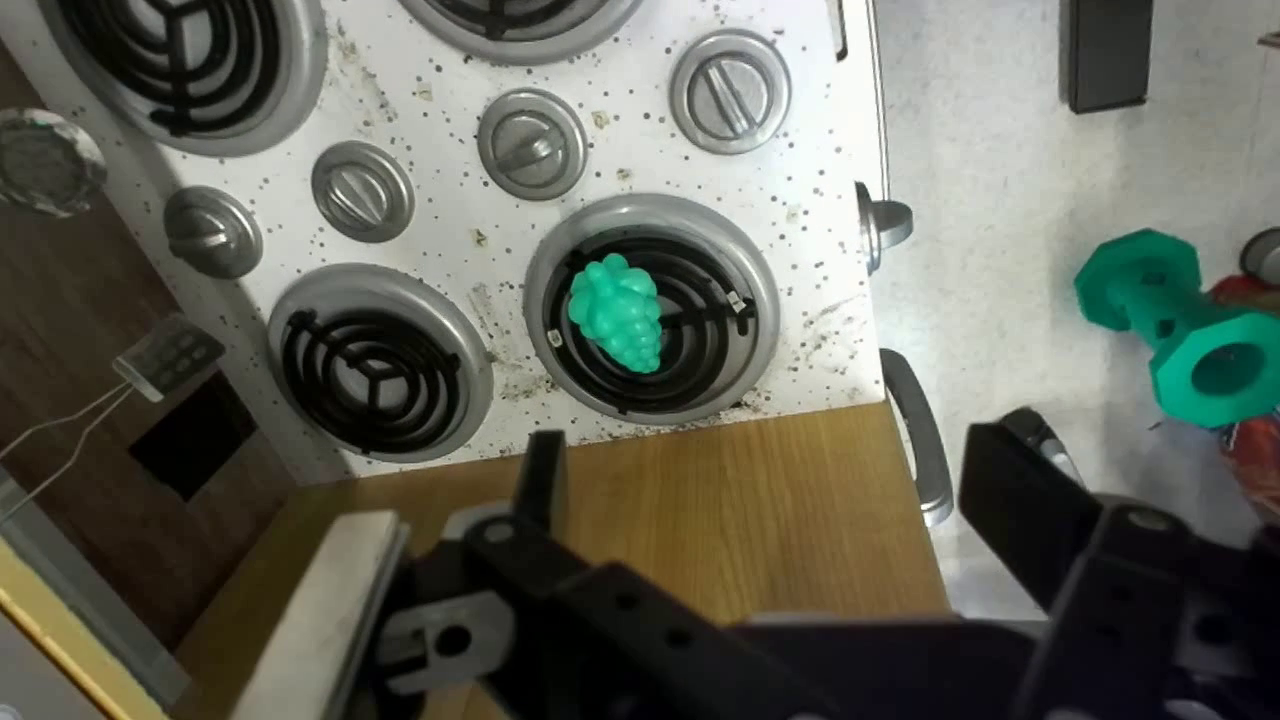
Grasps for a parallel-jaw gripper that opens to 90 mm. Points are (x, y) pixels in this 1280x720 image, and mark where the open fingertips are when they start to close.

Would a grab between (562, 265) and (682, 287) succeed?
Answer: Yes

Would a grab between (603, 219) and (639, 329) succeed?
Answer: No

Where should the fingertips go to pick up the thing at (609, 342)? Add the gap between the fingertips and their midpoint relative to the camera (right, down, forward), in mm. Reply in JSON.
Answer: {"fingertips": [[553, 314], [693, 310]], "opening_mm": 68, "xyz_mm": [-8, -22, 351]}

